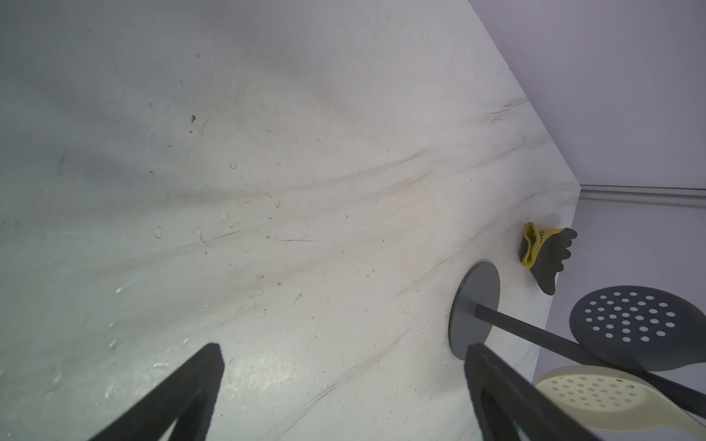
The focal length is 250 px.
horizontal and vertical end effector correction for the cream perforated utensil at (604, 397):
Right: 26 cm; down: 18 cm
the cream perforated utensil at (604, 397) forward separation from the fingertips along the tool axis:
9 cm
